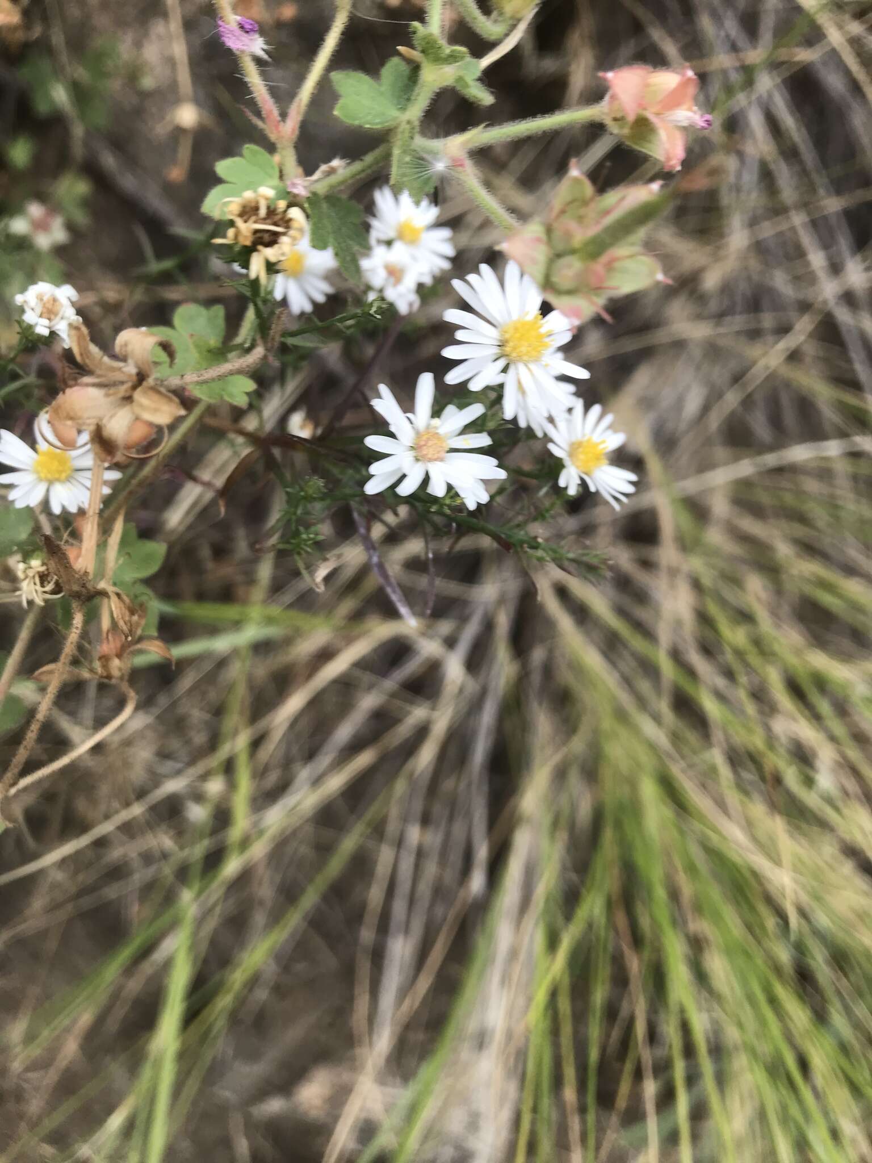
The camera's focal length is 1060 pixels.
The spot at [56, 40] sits 8 in from the camera.
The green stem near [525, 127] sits 5 in from the camera.
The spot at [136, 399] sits 5 in from the camera.
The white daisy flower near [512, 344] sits 6 in from the camera.
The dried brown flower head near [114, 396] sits 5 in from the camera.
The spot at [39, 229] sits 8 in from the camera.
